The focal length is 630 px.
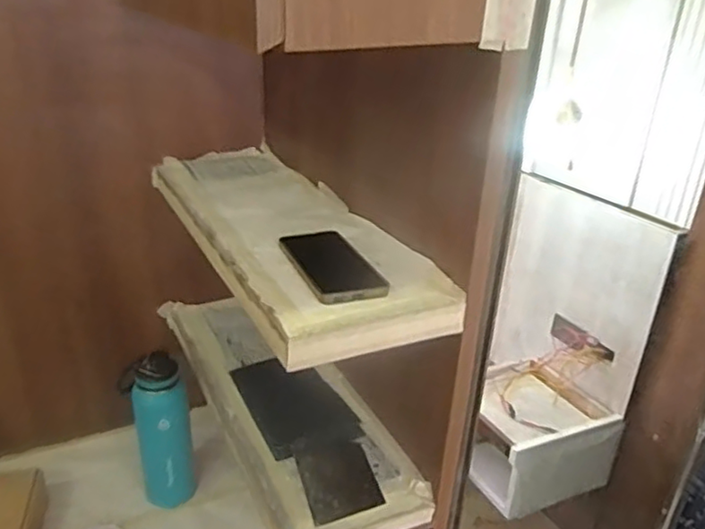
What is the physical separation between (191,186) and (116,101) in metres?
0.202

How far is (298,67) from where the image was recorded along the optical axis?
87.7cm

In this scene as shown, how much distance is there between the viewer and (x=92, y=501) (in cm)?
105.2

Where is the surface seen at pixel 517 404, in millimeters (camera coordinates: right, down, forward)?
(473, 408, 1850)

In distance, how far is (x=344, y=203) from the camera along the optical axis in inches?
35.64

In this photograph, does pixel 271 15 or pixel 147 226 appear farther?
pixel 147 226

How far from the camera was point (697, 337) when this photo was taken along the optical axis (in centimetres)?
166.8

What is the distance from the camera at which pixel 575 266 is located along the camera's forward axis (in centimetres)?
190.4

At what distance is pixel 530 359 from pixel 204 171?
1369mm

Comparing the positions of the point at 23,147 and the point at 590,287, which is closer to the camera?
the point at 23,147

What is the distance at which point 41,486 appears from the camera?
0.990m

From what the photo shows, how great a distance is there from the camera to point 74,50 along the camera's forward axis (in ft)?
3.124

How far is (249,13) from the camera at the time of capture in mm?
462

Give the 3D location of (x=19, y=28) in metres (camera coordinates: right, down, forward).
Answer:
(-0.492, -0.348, 0.902)

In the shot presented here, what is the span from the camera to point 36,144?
3.180 feet

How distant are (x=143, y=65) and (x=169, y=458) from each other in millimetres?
646

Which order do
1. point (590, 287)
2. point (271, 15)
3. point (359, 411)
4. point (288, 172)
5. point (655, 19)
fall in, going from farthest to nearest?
point (590, 287) → point (655, 19) → point (288, 172) → point (359, 411) → point (271, 15)

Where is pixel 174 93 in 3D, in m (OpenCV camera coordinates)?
(-0.299, -0.284, 1.039)

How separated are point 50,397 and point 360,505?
2.381 ft

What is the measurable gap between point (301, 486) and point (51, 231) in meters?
0.619

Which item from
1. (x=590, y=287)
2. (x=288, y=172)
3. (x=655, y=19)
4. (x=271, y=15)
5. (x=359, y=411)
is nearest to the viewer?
(x=271, y=15)

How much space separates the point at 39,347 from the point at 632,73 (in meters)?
1.536

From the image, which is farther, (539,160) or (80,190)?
(539,160)
